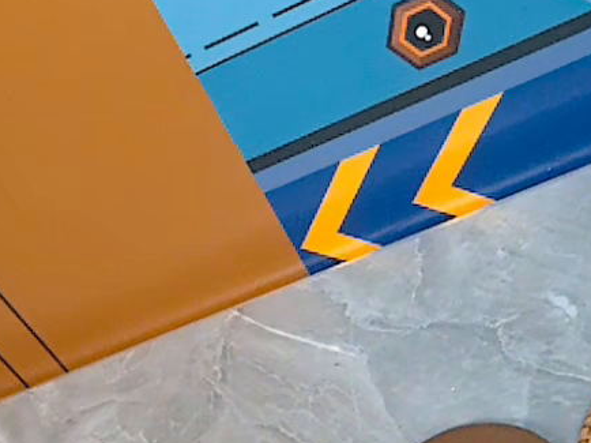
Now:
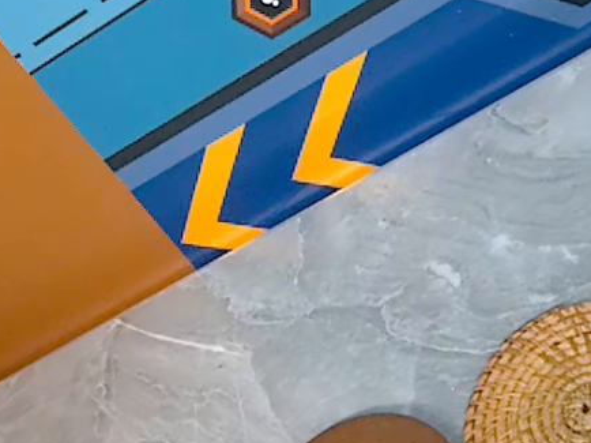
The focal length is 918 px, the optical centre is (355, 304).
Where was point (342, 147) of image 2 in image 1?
[464, 178]
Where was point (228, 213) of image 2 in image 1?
[348, 226]
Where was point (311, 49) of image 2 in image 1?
[452, 84]
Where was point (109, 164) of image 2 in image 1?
[250, 166]
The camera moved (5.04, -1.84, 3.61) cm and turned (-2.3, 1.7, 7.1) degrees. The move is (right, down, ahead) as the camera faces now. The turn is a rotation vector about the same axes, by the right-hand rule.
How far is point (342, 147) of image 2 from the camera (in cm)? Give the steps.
In image 1: (464, 178)
Lens distortion: small, but non-square pixels can throw off triangulation
Depth by eye ≈ 56.7 cm
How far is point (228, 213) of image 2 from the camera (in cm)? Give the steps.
In image 1: (348, 226)
Lens distortion: small, but non-square pixels can throw off triangulation
Depth by eye ≈ 58.6 cm
